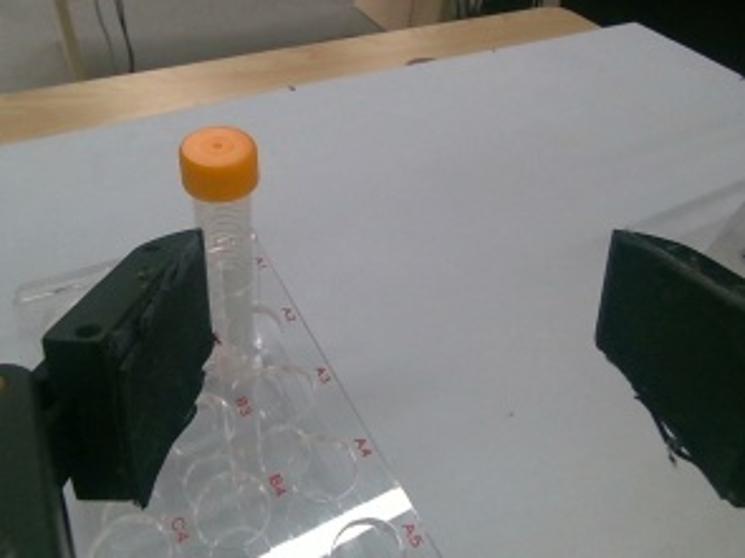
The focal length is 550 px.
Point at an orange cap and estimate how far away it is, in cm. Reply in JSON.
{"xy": [220, 152], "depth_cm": 14.4}
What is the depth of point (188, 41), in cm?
195.1
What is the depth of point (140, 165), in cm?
33.2
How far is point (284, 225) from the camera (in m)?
0.305
